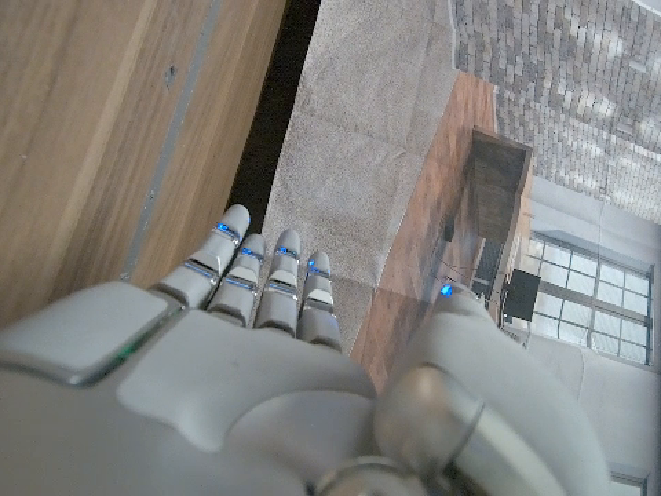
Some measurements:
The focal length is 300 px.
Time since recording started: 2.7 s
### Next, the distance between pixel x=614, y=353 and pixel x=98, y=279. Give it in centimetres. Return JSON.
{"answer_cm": 76.7}

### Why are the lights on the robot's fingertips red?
They're blue, not red.

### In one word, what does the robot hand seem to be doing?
Reaching

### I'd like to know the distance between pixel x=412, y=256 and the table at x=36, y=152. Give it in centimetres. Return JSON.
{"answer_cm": 45.0}

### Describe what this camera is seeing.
A pale robotic hand with jointed fingers and small lights reaches out beside a wooden surface. Beyond it are a grey floor area, a reddish-brown floor and a wooden desk or table near a window with many panes. A brick wall is also in view, and the whole scene appears tilted.

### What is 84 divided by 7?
It's 12.

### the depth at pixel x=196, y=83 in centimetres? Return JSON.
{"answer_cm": 27.1}

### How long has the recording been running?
The recording has been running for 2.7 seconds.

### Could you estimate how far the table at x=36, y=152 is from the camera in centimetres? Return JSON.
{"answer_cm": 13.5}

